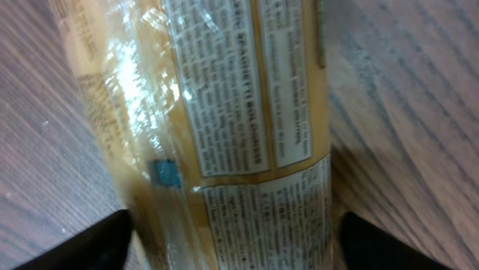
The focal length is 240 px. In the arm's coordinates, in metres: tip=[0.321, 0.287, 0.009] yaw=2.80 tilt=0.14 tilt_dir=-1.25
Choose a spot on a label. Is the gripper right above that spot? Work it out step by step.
Label: at (220, 83)
Going straight down, the gripper lands at: (240, 201)
Error right in the image ≈ -0.001 m
Error up in the image ≈ 0.057 m
Image right, in the arm's axes = (cos(yaw), sin(yaw)) = (cos(2.80), sin(2.80)) = (-0.942, 0.335)
Image up, in the arm's axes = (-sin(yaw), cos(yaw)) = (-0.335, -0.942)
Move = error right × image right + error up × image up = -0.001 × (-0.942, 0.335) + 0.057 × (-0.335, -0.942) = (-0.018, -0.054) m
Goal = tip + move = (0.321, 0.287) + (-0.018, -0.054) = (0.303, 0.233) m
Length of the move = √((-0.018)² + (-0.054)²) = 0.057 m
Lined up (within 0.02 m)? 0.057 ≥ 0.02, so no
